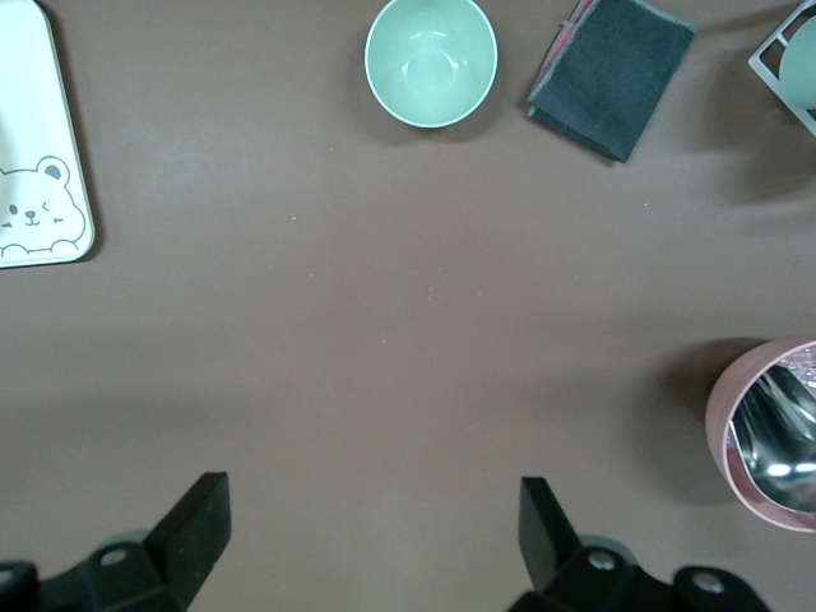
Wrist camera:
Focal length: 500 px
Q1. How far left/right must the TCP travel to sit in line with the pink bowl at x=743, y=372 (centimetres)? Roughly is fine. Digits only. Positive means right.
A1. +33

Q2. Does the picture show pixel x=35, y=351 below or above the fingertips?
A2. above

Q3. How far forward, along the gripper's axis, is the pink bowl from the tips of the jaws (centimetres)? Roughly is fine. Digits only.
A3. 30

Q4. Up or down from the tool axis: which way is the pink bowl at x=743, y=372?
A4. down

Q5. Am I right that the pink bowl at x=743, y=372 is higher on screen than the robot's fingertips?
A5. yes

